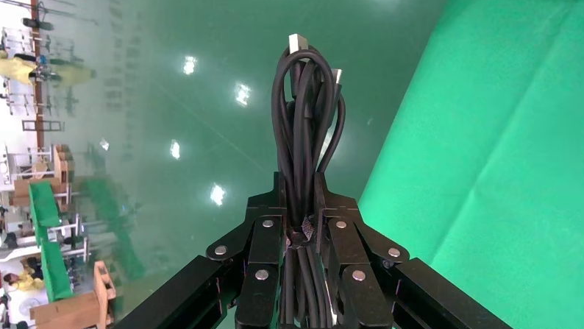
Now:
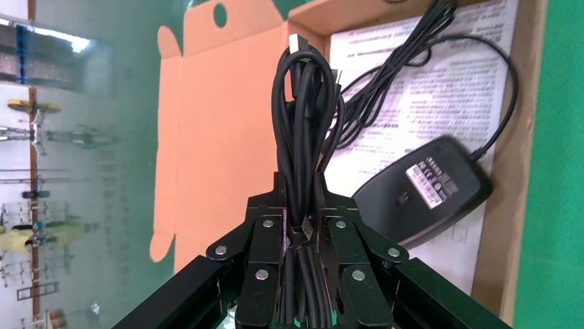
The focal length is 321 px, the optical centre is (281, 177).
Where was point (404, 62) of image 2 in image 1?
out of view
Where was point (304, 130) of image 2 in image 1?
moved
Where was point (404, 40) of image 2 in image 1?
out of view
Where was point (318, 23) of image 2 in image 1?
out of view
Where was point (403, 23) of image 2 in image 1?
out of view
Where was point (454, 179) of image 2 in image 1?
out of view
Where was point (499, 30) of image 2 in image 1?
out of view
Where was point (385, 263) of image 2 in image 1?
on the gripper
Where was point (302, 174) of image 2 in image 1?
moved
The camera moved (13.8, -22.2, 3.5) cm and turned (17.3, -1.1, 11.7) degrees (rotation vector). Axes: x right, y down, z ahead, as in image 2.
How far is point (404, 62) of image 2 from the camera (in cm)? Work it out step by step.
Match in image 1: out of view, so can't triangulate
Estimated depth ≈ 23.2 cm
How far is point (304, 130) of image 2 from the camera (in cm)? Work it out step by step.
Match in image 1: it moved, so can't triangulate
Estimated depth ≈ 14.5 cm
